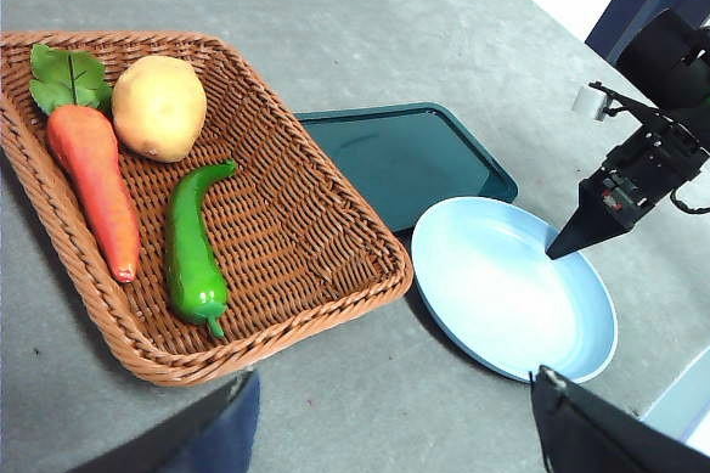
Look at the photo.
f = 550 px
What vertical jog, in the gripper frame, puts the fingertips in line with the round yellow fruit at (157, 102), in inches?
up: 1.9 in
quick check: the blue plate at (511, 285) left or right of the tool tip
right
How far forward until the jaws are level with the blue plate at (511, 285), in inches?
14.2 in
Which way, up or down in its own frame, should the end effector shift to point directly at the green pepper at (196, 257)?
down
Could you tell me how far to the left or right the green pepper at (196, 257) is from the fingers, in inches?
left: 4.9 in
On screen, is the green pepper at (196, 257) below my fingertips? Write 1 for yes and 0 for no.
0
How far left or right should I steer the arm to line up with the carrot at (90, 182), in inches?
left: 7.6 in
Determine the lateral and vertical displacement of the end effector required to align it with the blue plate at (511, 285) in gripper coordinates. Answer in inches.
right: 4.1 in, down: 4.6 in
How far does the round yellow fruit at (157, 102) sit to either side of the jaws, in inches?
left: 6.6 in
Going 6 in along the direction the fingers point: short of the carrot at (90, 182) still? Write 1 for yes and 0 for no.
1
